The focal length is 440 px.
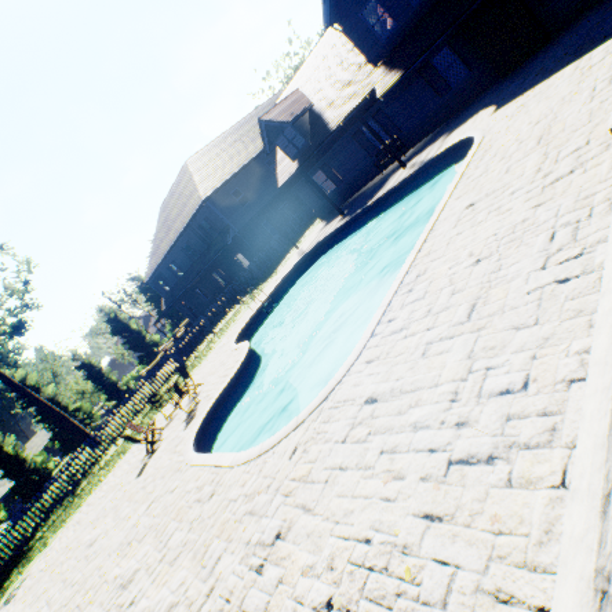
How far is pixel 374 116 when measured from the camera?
21150 mm

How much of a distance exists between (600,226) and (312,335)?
52.5 feet

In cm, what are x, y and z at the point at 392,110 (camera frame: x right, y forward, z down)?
(417, 2050, -948)

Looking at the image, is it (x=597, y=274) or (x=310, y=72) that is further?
(x=310, y=72)

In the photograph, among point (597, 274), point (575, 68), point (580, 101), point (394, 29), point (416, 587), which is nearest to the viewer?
point (416, 587)

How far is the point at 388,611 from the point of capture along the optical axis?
377 centimetres

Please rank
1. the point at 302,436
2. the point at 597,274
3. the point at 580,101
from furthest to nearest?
1. the point at 580,101
2. the point at 302,436
3. the point at 597,274

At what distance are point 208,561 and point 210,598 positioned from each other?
0.77m

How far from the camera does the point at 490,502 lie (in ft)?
12.2

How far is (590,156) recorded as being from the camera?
652 centimetres

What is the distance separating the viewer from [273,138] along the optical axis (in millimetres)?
25839

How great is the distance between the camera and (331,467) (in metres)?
5.97

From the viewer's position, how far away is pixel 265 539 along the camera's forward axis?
599 cm

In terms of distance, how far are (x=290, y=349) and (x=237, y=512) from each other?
14.5 m

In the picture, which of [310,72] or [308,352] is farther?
[310,72]

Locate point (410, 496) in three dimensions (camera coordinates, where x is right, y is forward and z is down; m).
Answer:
(1.02, 4.47, 1.84)

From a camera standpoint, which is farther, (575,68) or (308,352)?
(308,352)

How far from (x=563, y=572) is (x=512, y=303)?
376 cm

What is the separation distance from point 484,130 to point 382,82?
312 inches

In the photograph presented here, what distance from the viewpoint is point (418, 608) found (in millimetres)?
3566

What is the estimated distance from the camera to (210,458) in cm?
1008

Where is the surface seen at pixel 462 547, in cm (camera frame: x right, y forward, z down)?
(123, 362, 188)

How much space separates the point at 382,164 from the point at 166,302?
33489mm
